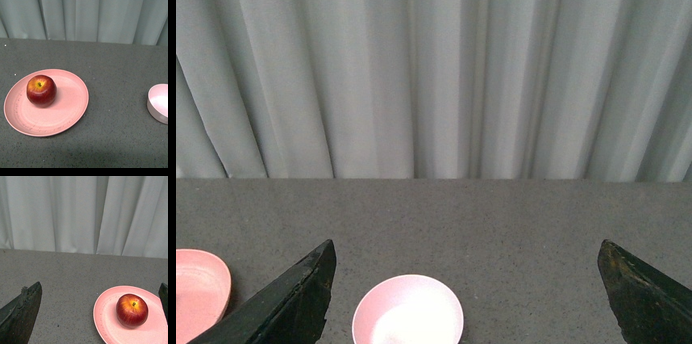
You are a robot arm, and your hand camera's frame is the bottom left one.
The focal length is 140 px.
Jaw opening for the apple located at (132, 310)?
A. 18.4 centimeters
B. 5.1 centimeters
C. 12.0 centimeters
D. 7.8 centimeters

D

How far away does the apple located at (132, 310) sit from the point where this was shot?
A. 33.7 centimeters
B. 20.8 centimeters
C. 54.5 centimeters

A

